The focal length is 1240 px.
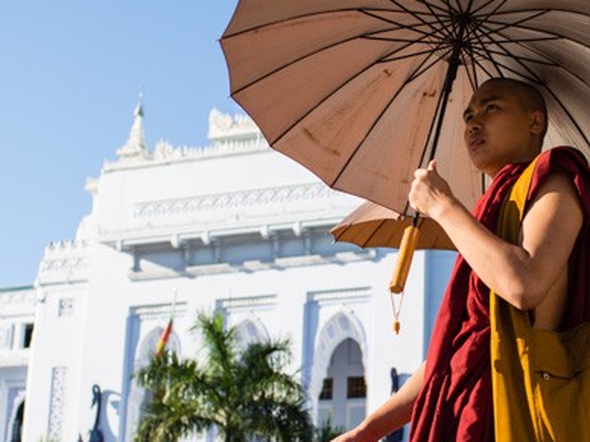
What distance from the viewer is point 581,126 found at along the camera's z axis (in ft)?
10.2

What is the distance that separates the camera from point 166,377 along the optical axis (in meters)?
26.9

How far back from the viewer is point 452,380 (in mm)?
2361

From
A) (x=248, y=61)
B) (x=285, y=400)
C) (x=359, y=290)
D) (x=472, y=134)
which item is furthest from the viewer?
(x=359, y=290)

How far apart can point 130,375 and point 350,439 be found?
37.1m

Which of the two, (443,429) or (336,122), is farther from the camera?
(336,122)

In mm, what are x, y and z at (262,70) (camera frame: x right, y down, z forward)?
(-81, -388, 3250)

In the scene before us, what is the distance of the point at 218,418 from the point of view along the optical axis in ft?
87.3

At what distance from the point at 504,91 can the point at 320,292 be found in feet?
117

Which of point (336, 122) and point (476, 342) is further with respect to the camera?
point (336, 122)

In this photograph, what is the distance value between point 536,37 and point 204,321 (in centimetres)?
2389

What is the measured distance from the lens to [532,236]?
7.76ft

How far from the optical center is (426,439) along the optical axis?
233 cm

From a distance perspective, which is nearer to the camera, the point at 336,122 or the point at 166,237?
the point at 336,122

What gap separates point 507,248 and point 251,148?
3894 centimetres

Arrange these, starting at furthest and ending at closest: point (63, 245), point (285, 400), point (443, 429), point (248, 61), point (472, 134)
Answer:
point (63, 245) > point (285, 400) > point (248, 61) > point (472, 134) > point (443, 429)

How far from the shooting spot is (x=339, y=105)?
130 inches

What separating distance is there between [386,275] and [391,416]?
34245 millimetres

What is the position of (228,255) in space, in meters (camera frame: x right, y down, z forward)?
(-2.07, 1.12, 40.10)

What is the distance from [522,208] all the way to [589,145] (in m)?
0.75

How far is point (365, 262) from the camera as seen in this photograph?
3801cm

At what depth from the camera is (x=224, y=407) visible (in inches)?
1042

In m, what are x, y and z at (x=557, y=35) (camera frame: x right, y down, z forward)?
(0.63, -0.45, 2.97)
